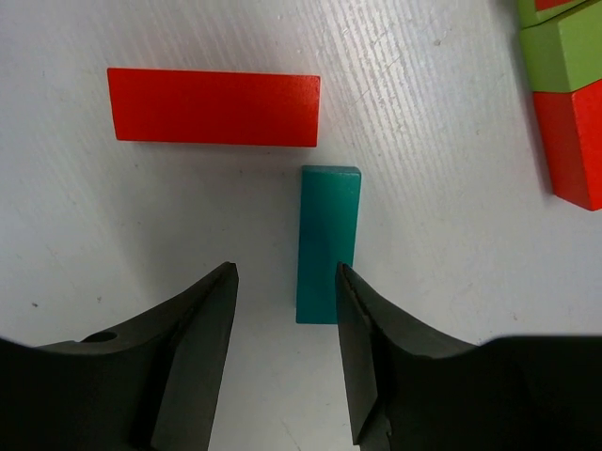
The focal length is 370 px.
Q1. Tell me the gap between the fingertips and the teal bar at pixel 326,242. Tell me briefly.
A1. Around 1.0 inches to the teal bar at pixel 326,242.

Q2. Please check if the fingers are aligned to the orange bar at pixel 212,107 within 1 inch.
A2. No.

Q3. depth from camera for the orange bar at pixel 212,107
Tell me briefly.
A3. Estimated at 5.2 inches.

